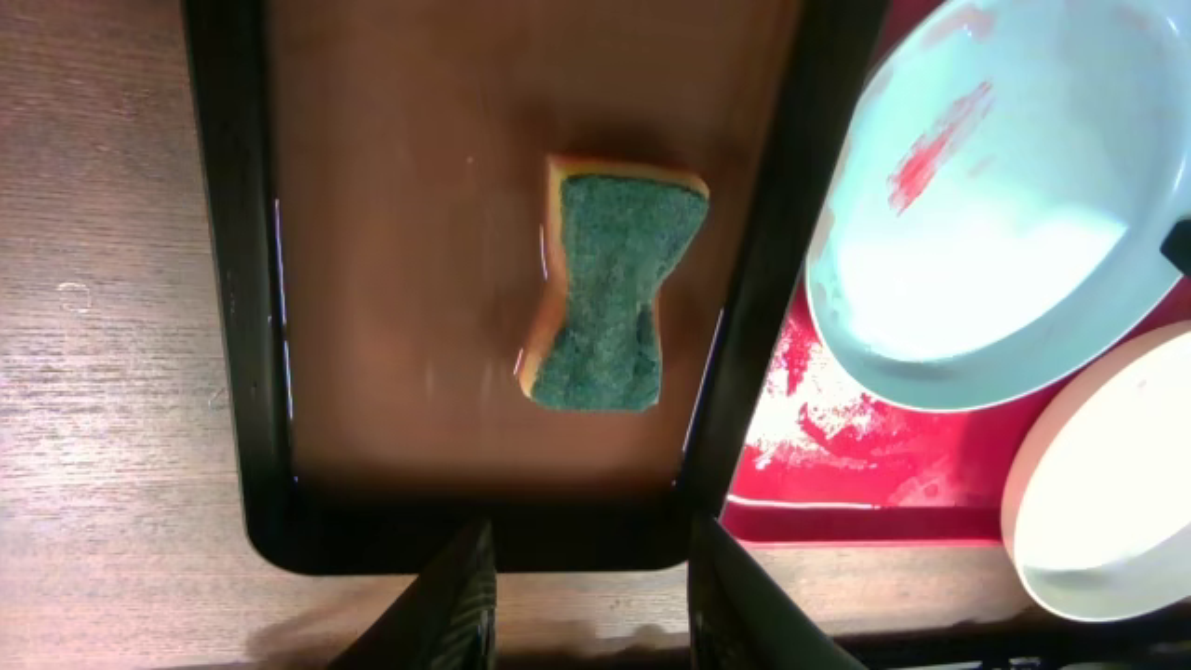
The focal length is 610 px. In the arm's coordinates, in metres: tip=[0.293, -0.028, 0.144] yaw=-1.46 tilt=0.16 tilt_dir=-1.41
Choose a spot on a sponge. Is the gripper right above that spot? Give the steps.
Sponge: at (615, 281)
Going straight down, the gripper lands at: (535, 253)
Offset right in the image ≈ 0.027 m
Offset up in the image ≈ -0.003 m
Image right, in the arm's axes = (cos(yaw), sin(yaw)) = (cos(-1.46), sin(-1.46)) = (0.111, -0.994)
Image up, in the arm's axes = (-sin(yaw), cos(yaw)) = (0.994, 0.111)
Move = offset right · image right + offset up · image up = 0.027 · (0.111, -0.994) + (-0.003) · (0.994, 0.111) = (0.000, -0.027) m
New position = tip + move = (0.293, -0.028) + (0.000, -0.027) = (0.293, -0.055) m
Length of the move = √(0.000² + (-0.027)²) = 0.027 m
Lined up (within 0.02 m)? 0.027 ≥ 0.02, so no
